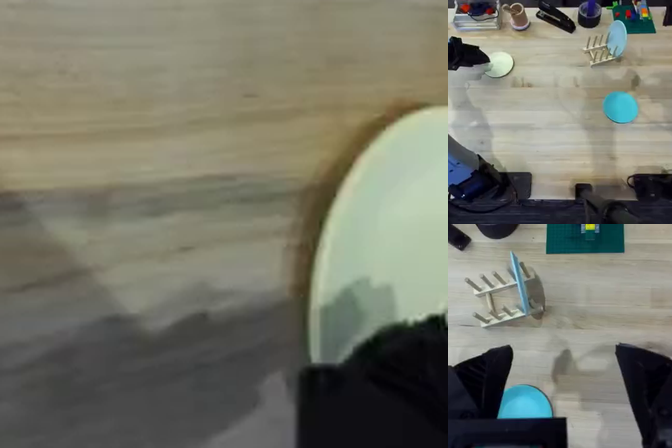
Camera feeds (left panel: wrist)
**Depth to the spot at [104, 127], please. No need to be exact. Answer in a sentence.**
Seen from the camera, the spot at [104, 127] lies at a depth of 163 mm.

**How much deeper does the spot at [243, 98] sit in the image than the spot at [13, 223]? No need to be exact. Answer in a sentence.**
From the viewpoint, the spot at [243, 98] is farther than the spot at [13, 223] by approximately 34 mm.

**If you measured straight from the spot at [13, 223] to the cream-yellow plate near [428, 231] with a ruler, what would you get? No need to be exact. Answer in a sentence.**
As the crow flies, the spot at [13, 223] to the cream-yellow plate near [428, 231] is 132 mm.

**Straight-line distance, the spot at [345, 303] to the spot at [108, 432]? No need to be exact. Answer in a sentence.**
The straight-line distance between the spot at [345, 303] and the spot at [108, 432] is 77 mm.

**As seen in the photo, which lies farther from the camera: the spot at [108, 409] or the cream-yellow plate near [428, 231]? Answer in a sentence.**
Of the spot at [108, 409] and the cream-yellow plate near [428, 231], the camera is farther from the cream-yellow plate near [428, 231].

